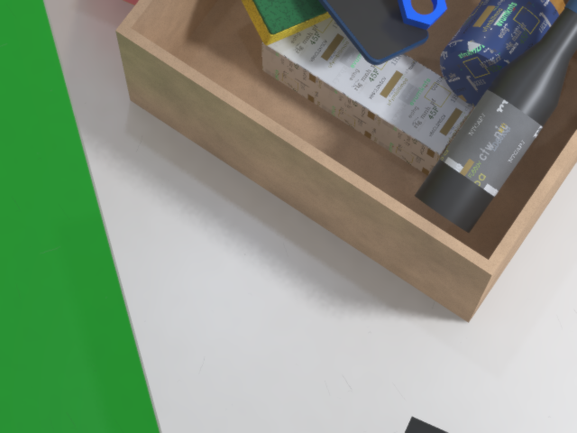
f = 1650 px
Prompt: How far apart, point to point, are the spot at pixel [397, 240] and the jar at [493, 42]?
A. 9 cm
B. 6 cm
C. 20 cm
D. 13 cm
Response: C.

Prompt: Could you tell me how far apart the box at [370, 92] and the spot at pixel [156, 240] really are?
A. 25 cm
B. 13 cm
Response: A.

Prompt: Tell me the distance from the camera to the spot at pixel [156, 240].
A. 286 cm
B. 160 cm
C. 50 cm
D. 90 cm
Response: B.

